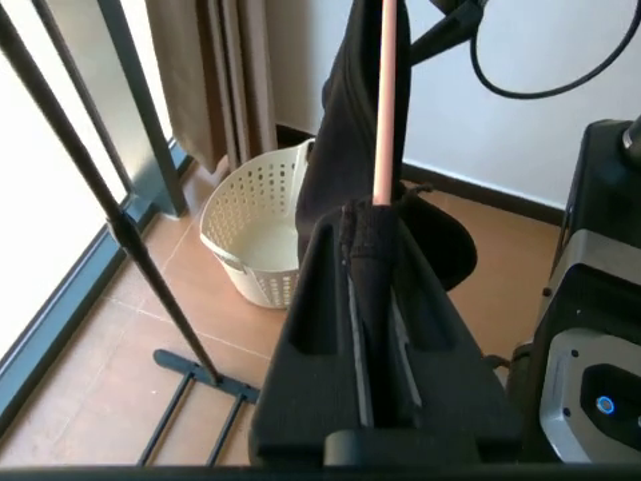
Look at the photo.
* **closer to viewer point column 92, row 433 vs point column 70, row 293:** Point column 92, row 433.
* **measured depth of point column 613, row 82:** 111.4 cm.
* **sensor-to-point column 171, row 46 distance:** 113.5 cm.
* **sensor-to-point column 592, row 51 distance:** 107.3 cm.
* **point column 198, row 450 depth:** 112.4 cm.
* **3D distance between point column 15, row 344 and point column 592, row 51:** 174.6 cm.
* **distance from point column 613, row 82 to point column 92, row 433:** 165.8 cm.
